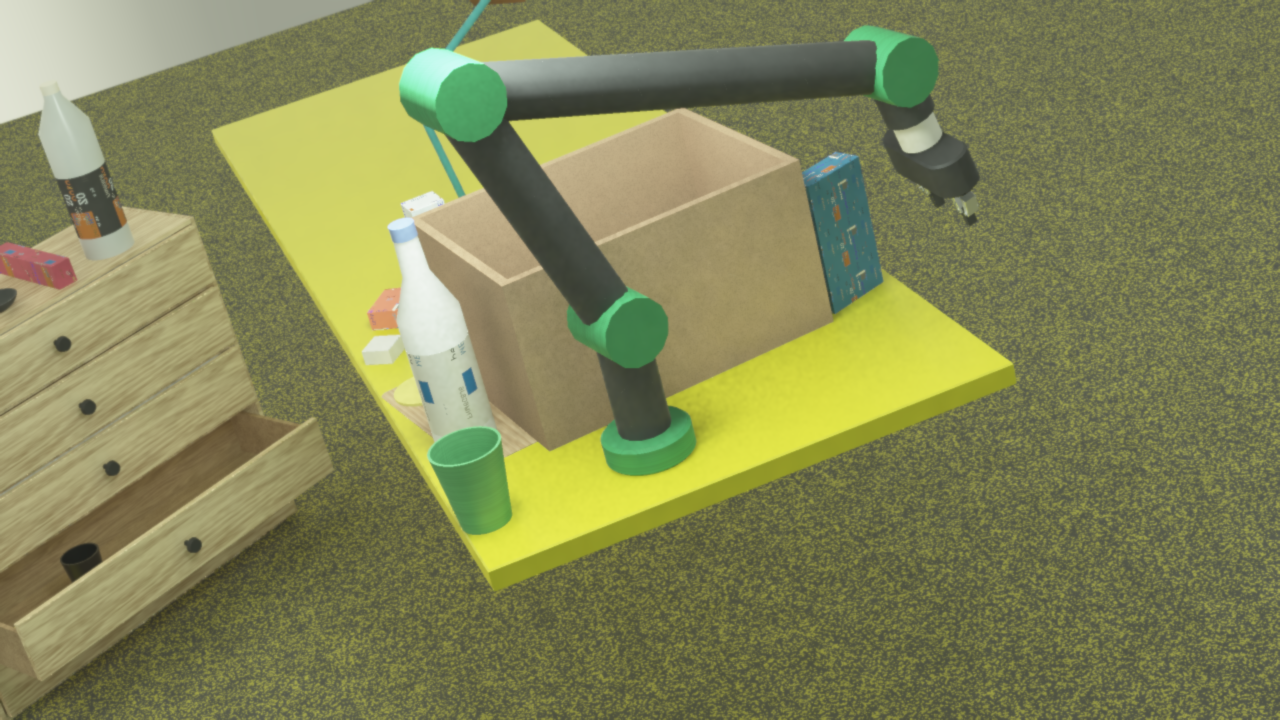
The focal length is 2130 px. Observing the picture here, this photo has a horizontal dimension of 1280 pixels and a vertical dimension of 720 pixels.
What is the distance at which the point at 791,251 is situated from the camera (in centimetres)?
256.8

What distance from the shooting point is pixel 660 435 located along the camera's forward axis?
2.402 meters

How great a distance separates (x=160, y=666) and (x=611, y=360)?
5.240 feet

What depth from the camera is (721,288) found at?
8.331 feet

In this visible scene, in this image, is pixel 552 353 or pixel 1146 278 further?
pixel 1146 278

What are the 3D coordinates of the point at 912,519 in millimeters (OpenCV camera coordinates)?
(449, 263, 3507)

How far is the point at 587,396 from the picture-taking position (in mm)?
2501

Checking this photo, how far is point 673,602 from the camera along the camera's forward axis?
3.453m

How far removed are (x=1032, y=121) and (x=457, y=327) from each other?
2.703 meters

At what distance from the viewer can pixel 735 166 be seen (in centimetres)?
267.5

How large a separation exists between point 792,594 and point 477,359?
965mm

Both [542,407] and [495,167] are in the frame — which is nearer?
[495,167]

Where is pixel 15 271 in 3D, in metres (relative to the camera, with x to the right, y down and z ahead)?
(-1.078, -0.153, 3.672)

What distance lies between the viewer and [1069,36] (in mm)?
5292

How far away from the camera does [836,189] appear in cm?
260.4

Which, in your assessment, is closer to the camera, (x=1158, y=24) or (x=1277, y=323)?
(x=1277, y=323)

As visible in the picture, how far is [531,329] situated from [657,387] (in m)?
0.166
